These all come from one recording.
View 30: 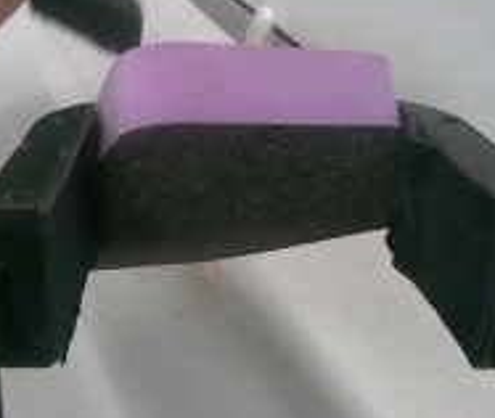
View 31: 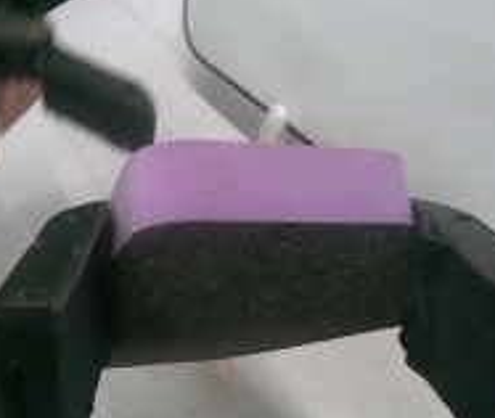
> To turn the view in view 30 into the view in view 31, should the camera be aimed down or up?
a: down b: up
b
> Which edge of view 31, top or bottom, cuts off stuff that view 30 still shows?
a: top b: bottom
b
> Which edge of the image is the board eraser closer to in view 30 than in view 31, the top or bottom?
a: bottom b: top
b
